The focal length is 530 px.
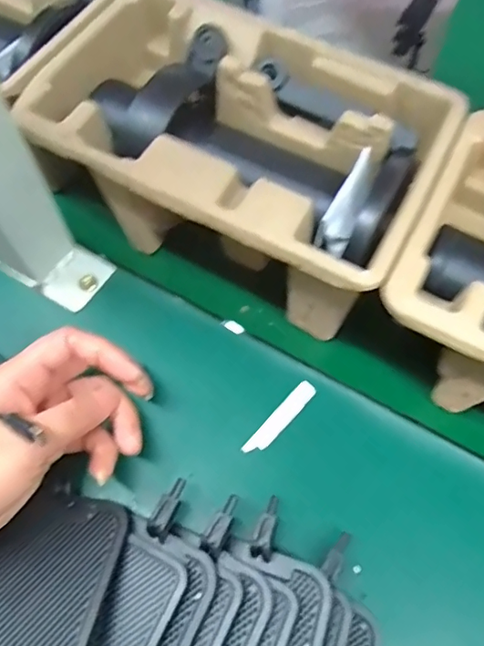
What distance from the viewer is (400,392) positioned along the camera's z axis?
0.362 metres

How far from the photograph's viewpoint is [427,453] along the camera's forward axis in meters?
0.367

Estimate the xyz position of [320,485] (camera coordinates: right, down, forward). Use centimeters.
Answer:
(5.2, 10.8, 35.8)

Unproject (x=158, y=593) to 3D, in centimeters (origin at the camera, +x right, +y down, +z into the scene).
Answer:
(-4.1, 13.2, 26.6)

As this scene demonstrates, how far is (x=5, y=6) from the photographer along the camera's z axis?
0.378 m

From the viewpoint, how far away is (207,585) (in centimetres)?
26.6

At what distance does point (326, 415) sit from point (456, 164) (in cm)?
17.4

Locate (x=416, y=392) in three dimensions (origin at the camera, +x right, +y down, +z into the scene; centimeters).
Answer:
(11.8, 4.7, 35.9)

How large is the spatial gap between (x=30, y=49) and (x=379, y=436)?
32.6 cm

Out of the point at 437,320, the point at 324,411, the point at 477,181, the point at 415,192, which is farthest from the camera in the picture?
the point at 324,411

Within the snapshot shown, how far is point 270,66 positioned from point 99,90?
0.350 ft

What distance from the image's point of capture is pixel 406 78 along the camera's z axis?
0.987 ft

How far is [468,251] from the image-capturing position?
288 mm

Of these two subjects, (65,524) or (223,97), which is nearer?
(65,524)

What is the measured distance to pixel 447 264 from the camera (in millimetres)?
284

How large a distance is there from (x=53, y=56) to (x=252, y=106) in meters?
0.117

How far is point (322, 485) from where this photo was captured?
35.8 cm

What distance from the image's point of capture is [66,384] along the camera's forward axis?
0.309 m

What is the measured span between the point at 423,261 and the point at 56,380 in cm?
20.4

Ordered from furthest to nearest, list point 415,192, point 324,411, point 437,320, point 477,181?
point 324,411 > point 477,181 > point 415,192 > point 437,320

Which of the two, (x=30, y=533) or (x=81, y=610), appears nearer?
(x=81, y=610)

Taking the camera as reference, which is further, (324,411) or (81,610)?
(324,411)

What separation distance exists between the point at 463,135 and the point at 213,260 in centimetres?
18.1
